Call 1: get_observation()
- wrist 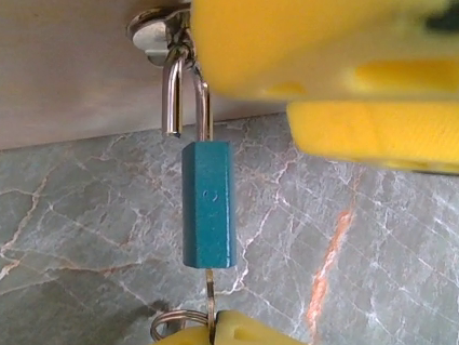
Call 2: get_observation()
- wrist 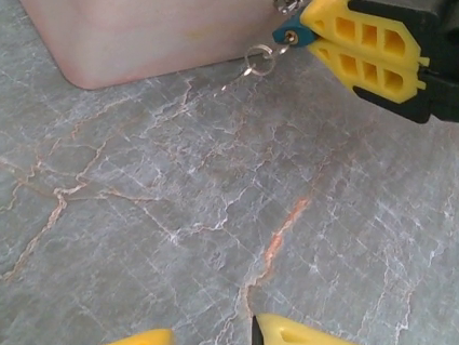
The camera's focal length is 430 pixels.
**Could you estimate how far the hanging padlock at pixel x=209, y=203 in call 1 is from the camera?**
It's about 8.1 cm away.

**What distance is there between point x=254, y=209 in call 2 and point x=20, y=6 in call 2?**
The distance is about 16.4 cm.

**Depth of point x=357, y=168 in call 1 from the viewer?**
About 18.9 cm.

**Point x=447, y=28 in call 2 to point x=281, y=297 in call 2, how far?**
Around 13.3 cm.

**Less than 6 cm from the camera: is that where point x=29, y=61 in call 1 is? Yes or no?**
No.

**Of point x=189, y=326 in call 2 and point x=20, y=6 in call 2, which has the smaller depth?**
Point x=189, y=326 in call 2.

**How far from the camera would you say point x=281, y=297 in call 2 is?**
About 20.6 cm.

